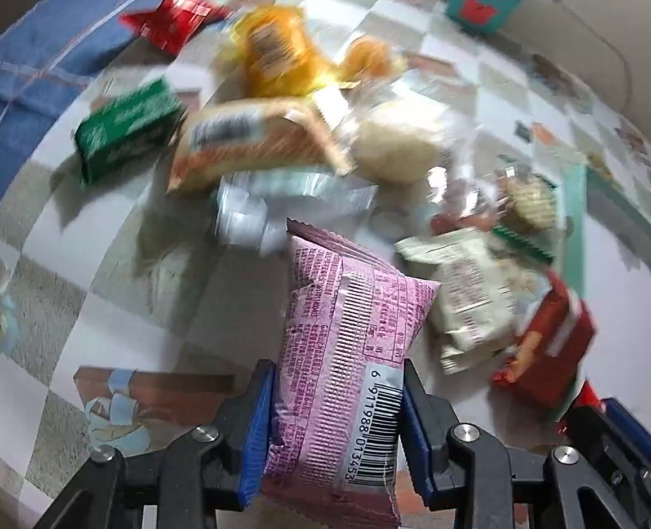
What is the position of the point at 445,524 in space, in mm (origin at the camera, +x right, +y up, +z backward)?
(69, -150, -149)

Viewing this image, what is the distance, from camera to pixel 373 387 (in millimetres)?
93

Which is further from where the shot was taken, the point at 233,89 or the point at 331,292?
the point at 233,89

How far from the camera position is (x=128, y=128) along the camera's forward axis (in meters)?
0.171

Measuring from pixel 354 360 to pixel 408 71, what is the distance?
10.74 inches

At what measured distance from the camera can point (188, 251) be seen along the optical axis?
0.180m

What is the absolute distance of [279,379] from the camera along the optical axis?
98 millimetres

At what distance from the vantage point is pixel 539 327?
17.0cm

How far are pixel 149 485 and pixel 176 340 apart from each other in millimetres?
108

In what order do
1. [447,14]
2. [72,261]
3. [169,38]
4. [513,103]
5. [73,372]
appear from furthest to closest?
[447,14] > [513,103] > [169,38] > [72,261] > [73,372]

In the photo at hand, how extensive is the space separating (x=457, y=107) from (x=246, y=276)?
0.228 meters

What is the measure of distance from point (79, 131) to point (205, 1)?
165 millimetres

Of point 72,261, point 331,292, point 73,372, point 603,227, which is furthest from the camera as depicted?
point 603,227

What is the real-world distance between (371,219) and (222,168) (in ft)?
0.302

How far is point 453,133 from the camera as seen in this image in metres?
0.198

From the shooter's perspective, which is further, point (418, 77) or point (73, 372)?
point (418, 77)

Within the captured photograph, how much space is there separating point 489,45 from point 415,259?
33.7cm

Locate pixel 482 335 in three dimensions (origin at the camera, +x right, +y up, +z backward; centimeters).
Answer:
(8.6, -3.9, -17.4)

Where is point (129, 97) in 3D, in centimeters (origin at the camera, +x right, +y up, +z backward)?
(-12.6, 10.9, -17.9)

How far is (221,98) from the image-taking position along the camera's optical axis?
220mm

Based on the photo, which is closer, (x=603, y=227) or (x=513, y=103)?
(x=603, y=227)

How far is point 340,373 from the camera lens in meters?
0.094

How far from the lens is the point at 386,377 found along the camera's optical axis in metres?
0.095
